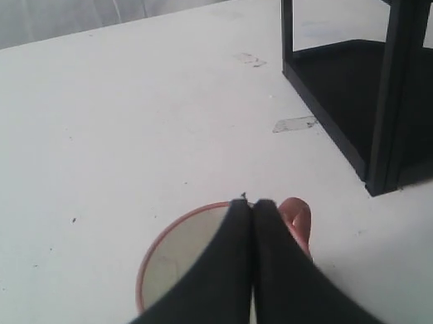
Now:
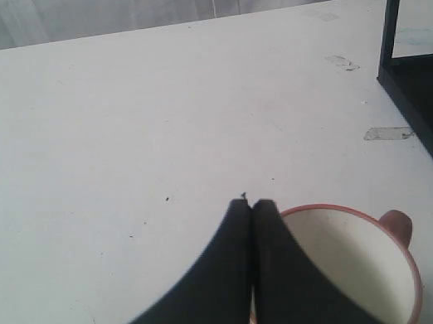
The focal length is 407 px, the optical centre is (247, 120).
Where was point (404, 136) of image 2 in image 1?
[309, 125]
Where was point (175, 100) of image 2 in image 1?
[79, 113]
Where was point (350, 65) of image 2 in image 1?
[257, 62]
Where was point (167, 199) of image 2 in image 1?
[73, 220]
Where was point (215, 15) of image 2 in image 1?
[120, 20]
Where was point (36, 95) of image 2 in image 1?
out of view
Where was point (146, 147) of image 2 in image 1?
[49, 167]
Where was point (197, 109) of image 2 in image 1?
[104, 121]
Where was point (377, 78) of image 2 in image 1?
[283, 72]
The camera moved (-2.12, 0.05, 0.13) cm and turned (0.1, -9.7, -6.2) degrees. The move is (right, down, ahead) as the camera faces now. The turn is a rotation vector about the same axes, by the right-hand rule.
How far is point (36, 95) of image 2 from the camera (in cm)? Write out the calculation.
Same point in image 1: out of view, so can't triangulate
Depth by eye ≈ 55.8 cm
